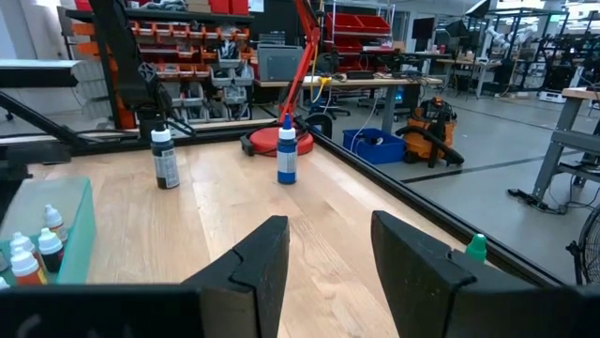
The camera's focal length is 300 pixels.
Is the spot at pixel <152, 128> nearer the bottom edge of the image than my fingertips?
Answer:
no
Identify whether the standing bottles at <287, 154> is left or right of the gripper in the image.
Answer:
left
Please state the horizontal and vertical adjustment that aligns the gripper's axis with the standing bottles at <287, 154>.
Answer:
left by 3.5cm; down by 10.0cm
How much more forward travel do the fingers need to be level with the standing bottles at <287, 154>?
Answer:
around 39.3cm
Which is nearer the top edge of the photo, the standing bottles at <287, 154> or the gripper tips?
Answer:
the standing bottles at <287, 154>
